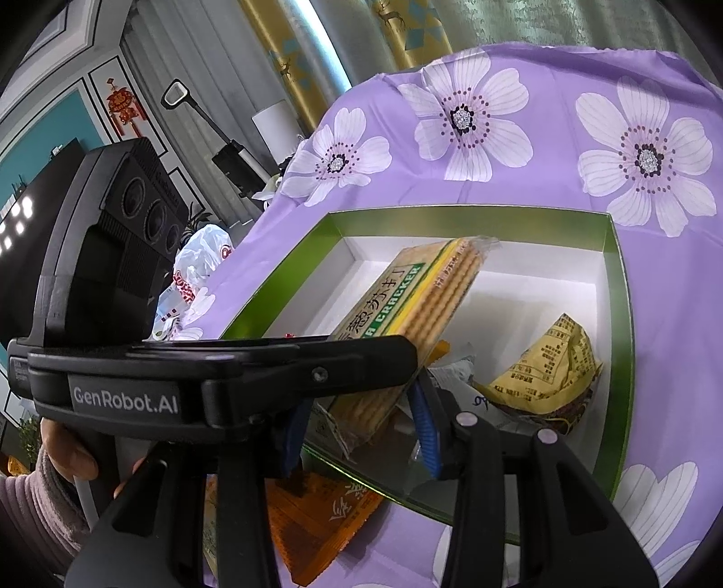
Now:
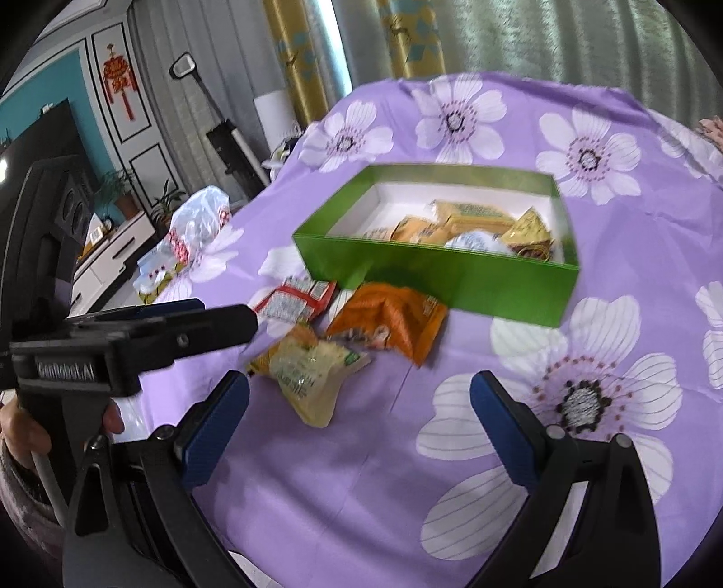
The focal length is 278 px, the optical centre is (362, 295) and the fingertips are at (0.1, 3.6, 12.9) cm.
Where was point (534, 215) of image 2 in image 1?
[567, 339]
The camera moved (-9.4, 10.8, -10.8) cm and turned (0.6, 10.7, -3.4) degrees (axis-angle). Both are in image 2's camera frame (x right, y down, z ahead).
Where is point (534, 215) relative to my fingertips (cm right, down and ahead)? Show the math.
Same point in image 1: (567, 339)
Lens distortion: too large to triangulate
Depth ≈ 23.9 cm
Right of the camera ≈ 17.8 cm
Down from the camera ≈ -8.2 cm
Offset = (right, down, depth) - fingertips = (17.8, -8.2, 23.9) - (0.1, 3.6, 12.9) = (17.7, -11.8, 11.0) cm
Is that point where the fingertips would close? no
